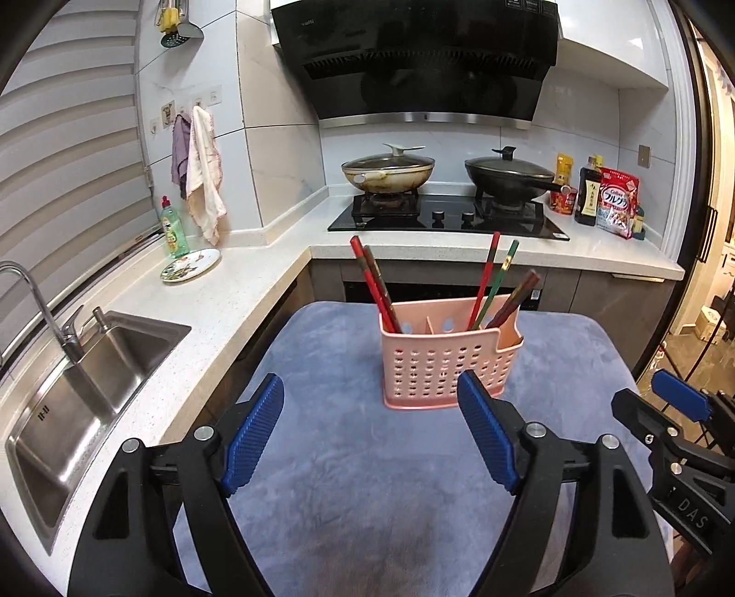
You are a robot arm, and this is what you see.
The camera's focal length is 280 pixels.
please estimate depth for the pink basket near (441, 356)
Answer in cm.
32.1 cm.
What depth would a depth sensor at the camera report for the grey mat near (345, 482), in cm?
29.4 cm.
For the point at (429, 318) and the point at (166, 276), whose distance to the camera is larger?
The point at (166, 276).
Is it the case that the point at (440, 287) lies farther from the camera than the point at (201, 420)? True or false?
True.
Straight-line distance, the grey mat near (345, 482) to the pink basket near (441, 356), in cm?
19.8 cm.
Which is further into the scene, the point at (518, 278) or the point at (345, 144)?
The point at (345, 144).
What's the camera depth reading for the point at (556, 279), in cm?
69.0 cm.
